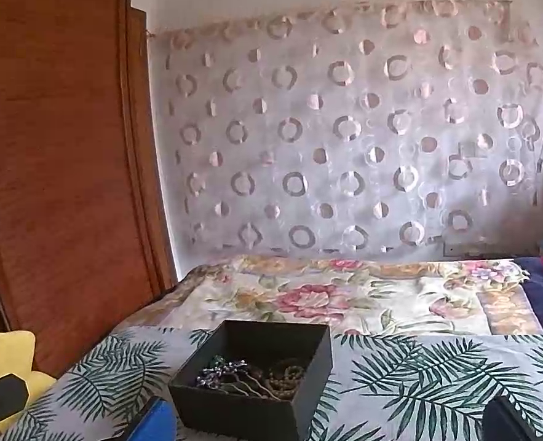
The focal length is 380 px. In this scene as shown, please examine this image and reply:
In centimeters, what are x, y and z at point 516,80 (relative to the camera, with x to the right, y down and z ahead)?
(130.5, -86.9, 170.8)

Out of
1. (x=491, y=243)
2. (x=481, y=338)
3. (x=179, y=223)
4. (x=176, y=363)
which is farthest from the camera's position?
(x=179, y=223)

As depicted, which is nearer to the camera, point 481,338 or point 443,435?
point 443,435

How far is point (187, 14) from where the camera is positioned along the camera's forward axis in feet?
7.268

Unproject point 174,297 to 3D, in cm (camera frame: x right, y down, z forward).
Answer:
(-36.1, 27.0, 134.1)

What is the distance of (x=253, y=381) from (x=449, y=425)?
200mm

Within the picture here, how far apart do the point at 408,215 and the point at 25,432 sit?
6.834 feet

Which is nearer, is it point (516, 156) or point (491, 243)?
point (516, 156)

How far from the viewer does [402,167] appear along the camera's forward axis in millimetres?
2042

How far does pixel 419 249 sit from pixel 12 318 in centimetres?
202.8

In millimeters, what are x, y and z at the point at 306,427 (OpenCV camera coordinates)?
(28, 184, 301)

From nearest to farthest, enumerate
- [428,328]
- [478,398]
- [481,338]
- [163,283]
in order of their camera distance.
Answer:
[478,398] < [481,338] < [428,328] < [163,283]

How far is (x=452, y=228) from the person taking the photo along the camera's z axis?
2010mm

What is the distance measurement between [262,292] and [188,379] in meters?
1.031

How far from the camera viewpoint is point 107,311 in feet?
4.011

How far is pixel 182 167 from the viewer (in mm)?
2430

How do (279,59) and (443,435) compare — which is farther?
(279,59)

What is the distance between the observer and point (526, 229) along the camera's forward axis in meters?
1.839

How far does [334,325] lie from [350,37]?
5.484 ft

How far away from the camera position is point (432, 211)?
2035 mm

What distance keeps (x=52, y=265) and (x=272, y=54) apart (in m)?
1.688

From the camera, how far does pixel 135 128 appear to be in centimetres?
143.6

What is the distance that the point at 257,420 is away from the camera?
0.291 m
